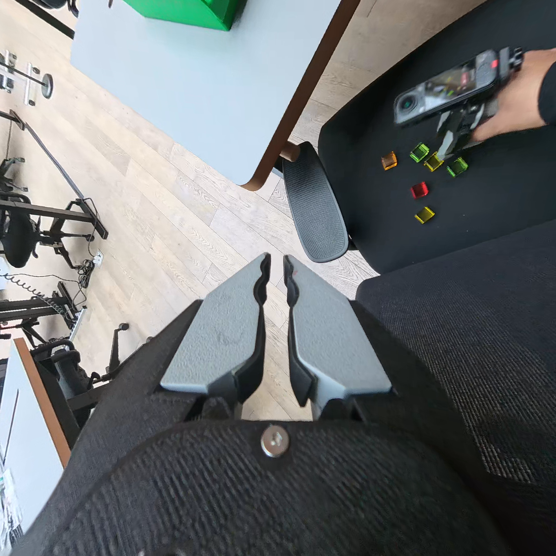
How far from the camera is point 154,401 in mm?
61

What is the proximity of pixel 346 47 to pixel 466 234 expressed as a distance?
1.030 meters

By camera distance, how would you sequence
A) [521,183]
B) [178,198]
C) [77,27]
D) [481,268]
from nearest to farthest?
1. [481,268]
2. [521,183]
3. [77,27]
4. [178,198]

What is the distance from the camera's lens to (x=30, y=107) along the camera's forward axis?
9.459 feet

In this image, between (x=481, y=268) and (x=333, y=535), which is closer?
(x=333, y=535)

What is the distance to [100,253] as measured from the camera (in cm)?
217.3

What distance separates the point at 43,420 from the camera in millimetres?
852

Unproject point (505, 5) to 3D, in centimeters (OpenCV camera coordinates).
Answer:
(40.7, -48.6, 41.7)

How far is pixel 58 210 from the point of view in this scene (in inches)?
77.37

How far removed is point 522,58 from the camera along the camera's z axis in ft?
0.841

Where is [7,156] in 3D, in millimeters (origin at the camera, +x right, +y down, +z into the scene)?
(-3956, -1778, 3407)

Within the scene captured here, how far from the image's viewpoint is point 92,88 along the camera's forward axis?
209.8cm

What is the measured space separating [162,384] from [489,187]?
622 millimetres

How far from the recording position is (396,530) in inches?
1.53

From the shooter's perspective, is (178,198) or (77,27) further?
(178,198)

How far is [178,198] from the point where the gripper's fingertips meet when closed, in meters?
1.675

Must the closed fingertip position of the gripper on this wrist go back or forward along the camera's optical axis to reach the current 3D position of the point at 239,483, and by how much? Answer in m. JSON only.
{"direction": "back", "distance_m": 0.108}

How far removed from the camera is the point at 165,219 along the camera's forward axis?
1.669m

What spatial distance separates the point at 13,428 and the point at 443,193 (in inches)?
73.45

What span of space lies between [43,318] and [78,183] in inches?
73.05

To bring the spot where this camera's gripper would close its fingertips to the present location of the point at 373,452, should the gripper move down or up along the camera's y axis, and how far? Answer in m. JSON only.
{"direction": "down", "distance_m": 0.051}

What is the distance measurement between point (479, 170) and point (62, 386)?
2068 mm

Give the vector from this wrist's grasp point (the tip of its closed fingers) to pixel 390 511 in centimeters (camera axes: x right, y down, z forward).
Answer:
(2.0, 5.6, -11.1)

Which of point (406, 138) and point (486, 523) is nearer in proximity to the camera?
point (486, 523)

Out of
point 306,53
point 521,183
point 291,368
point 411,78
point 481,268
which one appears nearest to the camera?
point 291,368

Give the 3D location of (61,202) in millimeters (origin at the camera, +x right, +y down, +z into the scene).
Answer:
(-2379, -825, 2560)

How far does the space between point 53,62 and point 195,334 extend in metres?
4.102
